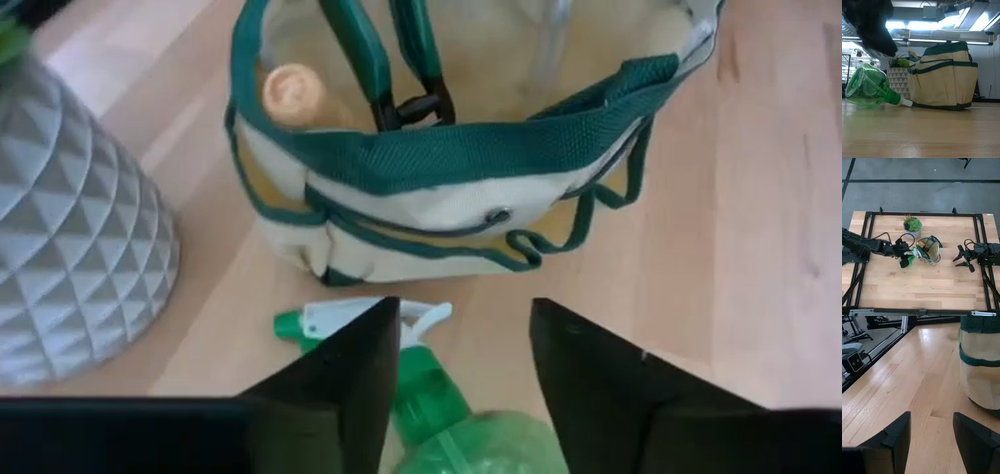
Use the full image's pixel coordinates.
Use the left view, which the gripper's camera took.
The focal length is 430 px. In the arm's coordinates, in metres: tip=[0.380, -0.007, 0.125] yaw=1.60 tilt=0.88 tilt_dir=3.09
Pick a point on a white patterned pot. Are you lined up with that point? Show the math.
White patterned pot: pixel (66, 250)
Where the gripper would land, going straight down: (426, 395)
Gap right in the image ≈ -0.146 m
Gap up in the image ≈ 0.042 m
Image right, in the arm's axes = (cos(yaw), sin(yaw)) = (cos(1.60), sin(1.60)) = (-0.029, 1.000)
Image up, in the arm's axes = (-sin(yaw), cos(yaw)) = (-1.000, -0.029)
Move = gap right × image right + gap up × image up = -0.146 × (-0.029, 1.000) + 0.042 × (-1.000, -0.029) = (-0.038, -0.147) m
Goal = tip + move = (0.380, -0.007) + (-0.038, -0.147) = (0.342, -0.154) m
Length of the move = √((-0.038)² + (-0.147)²) = 0.152 m
Lined up (within 0.02 m)? 0.152 ≥ 0.02, so no
